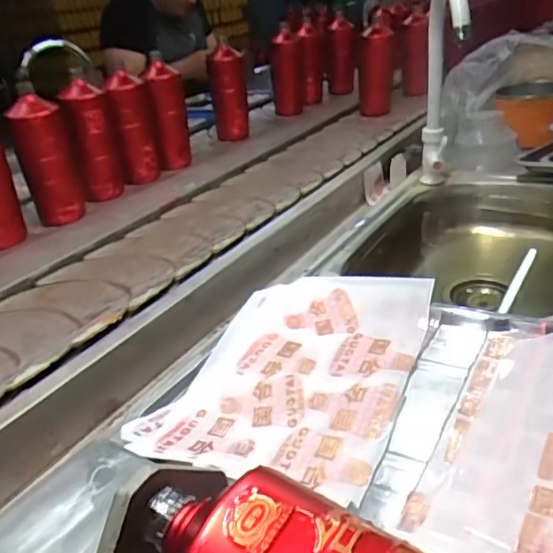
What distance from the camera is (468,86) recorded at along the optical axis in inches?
43.07

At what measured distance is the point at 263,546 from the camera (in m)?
0.21

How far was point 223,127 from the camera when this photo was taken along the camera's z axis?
4.103 ft

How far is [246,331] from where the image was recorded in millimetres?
589

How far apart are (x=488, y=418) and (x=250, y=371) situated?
0.700 feet

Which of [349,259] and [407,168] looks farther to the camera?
[407,168]

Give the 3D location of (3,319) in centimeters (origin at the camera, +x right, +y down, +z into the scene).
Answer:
(-31.1, 4.8, 64.4)

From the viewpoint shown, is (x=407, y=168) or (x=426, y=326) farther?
(x=407, y=168)

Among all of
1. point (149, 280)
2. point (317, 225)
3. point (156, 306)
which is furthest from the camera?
point (317, 225)

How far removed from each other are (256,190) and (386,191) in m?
0.25

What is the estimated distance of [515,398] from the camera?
45.5 cm

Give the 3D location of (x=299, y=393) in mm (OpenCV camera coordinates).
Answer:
(21, 104, 501)

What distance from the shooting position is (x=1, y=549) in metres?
0.34

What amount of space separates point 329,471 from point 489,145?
736 mm

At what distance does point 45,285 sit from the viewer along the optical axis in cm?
71.0

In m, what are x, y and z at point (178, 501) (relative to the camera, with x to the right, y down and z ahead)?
(-0.045, 0.105, 0.263)

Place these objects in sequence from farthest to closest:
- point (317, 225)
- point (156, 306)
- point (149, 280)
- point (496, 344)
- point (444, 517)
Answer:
point (317, 225), point (149, 280), point (156, 306), point (496, 344), point (444, 517)

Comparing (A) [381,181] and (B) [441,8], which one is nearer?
(B) [441,8]

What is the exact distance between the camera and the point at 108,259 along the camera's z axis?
29.93 inches

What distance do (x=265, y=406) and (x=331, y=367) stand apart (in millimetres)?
78

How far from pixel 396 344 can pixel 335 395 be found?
0.09 meters

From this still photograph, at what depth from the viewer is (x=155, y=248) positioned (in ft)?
2.56

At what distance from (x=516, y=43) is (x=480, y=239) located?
533 millimetres
